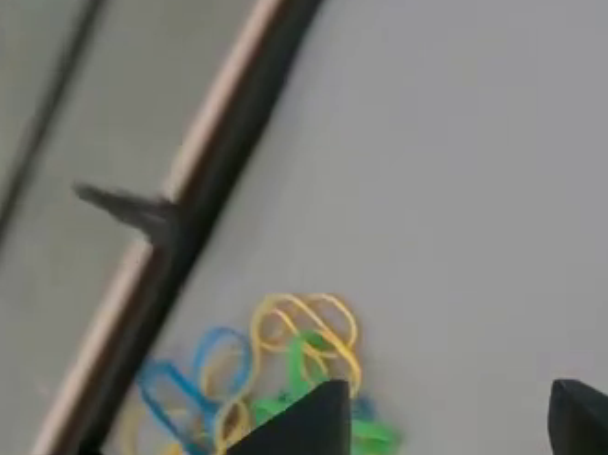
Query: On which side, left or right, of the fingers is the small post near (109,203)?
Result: left
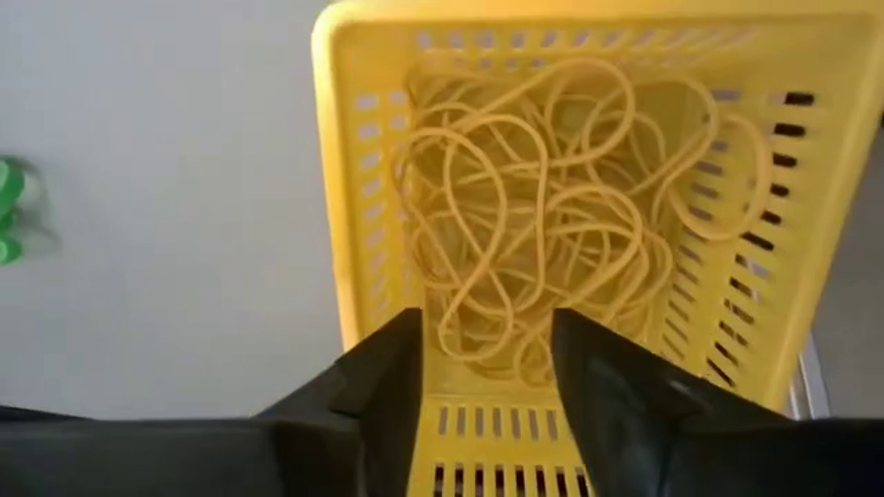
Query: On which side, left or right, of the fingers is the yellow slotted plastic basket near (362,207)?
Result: left
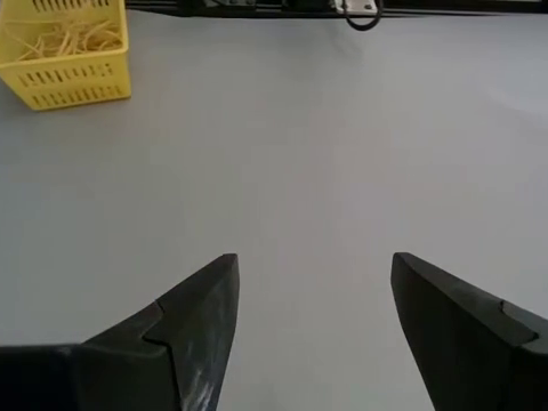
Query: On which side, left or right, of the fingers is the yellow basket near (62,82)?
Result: left
